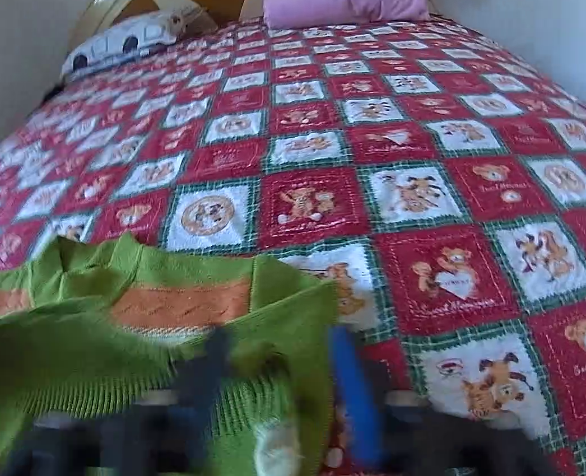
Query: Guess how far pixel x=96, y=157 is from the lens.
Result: I'd estimate 44.8 centimeters.
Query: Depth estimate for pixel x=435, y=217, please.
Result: About 25.7 centimeters.
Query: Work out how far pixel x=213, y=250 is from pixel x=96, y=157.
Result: About 32.4 centimeters apart.
